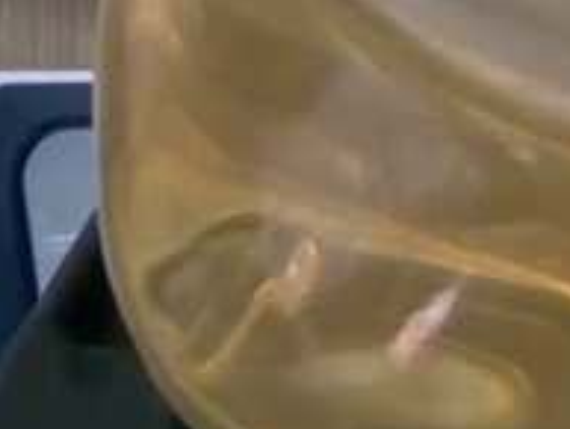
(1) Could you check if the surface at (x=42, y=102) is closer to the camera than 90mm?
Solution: Nope
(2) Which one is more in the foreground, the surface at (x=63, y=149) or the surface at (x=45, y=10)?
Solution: The surface at (x=63, y=149)
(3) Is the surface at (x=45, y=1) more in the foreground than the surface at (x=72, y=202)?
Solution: Nope
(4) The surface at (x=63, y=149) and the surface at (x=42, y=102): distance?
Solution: 12mm
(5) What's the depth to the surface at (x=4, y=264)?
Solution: 215mm
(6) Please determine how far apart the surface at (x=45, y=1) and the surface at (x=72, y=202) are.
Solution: 97mm
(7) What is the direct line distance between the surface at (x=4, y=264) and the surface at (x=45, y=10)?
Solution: 110mm
